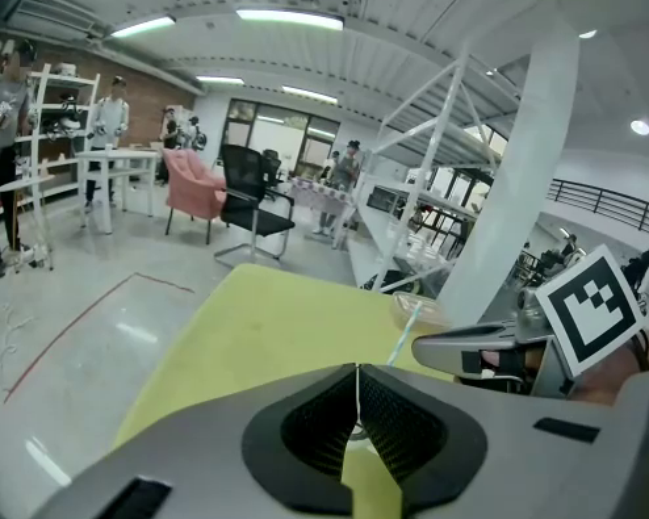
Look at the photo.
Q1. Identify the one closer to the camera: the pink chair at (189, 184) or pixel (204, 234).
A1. The pink chair at (189, 184) is in front.

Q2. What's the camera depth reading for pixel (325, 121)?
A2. Close to 13.3 feet.

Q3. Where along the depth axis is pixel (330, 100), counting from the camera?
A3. I'd say 11.5 feet.

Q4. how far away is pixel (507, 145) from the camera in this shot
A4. Approximately 2.5 feet.

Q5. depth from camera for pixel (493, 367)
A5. That's 0.4 feet.

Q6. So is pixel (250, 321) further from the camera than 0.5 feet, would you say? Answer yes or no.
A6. yes

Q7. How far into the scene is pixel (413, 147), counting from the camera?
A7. 5.2 feet, roughly.

